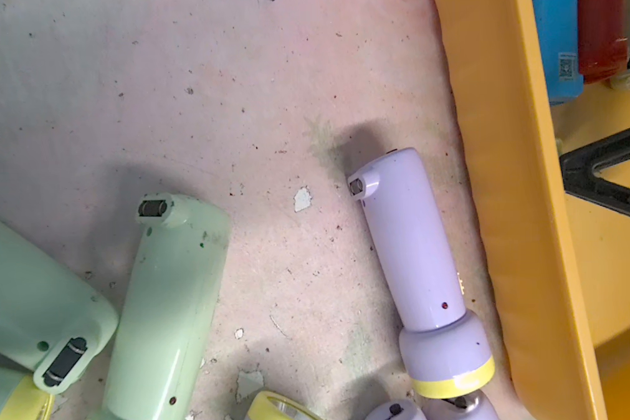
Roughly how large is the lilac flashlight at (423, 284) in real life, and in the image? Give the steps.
True size ≈ 11.7 cm
Edges: (381, 157), (460, 394)
Size in pixels = √((460 - 381)² + (394 - 157)²) = 250 px
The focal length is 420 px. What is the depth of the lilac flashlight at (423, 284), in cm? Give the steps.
Distance = focal length × true size / size in pixels = 420 × 11.7 / 250 = 19.7 cm
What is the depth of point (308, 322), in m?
0.225
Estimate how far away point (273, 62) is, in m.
0.214
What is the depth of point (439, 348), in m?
0.209
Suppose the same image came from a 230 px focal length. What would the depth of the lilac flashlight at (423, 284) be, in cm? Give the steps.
Distance = focal length × true size / size in pixels = 230 × 11.7 / 250 = 10.8 cm
